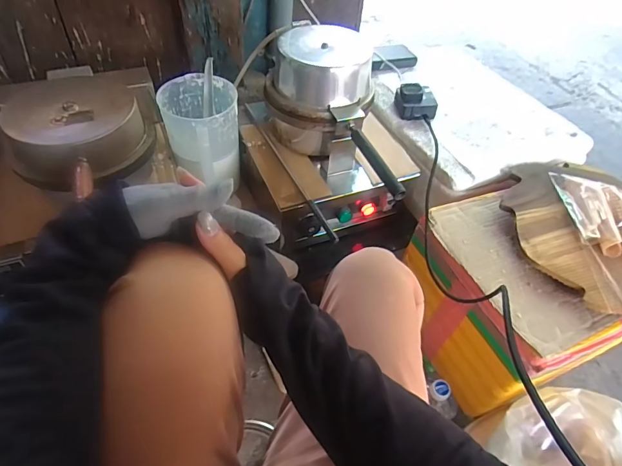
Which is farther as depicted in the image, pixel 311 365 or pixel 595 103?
pixel 595 103

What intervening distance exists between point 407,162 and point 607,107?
5.177 ft

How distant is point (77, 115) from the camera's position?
0.563 metres

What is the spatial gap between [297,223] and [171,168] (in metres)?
0.251

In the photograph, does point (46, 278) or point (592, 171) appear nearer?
point (46, 278)

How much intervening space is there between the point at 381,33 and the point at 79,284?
220.1cm

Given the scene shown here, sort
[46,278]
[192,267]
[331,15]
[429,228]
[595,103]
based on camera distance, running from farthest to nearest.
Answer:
[595,103] > [331,15] > [429,228] > [192,267] > [46,278]

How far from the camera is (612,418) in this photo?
593mm

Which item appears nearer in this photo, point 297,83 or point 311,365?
point 311,365

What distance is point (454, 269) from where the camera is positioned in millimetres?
612

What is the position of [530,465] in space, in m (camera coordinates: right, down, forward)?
(0.314, 0.333, 0.579)

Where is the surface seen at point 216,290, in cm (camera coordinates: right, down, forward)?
(-7.1, 4.4, 30.5)

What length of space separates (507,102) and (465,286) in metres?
0.494

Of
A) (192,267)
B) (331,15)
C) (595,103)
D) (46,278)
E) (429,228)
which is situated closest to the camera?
(46,278)

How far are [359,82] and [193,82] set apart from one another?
0.309m

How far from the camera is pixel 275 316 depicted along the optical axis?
1.045 ft

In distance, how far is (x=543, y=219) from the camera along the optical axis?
0.647 meters

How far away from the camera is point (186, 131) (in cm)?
67.2

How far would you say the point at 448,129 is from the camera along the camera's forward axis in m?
0.805

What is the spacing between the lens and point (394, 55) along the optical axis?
38.36 inches

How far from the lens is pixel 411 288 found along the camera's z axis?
50.8cm

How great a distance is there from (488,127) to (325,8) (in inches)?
25.45

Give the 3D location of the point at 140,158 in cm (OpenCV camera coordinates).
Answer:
(-25.1, -11.1, 59.7)
